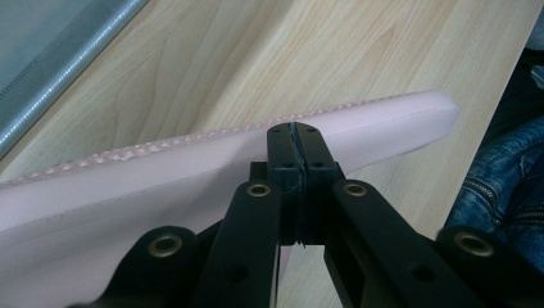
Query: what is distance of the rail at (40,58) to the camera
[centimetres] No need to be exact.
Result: Approx. 18 centimetres.
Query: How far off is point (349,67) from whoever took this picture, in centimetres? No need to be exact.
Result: Approx. 23 centimetres.
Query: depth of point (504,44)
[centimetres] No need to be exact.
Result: Approx. 27 centimetres.
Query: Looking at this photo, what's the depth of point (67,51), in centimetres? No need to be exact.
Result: Approx. 19 centimetres.
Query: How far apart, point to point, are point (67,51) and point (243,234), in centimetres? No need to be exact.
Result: Approx. 20 centimetres.
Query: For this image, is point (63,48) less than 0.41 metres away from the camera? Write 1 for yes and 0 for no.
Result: 1
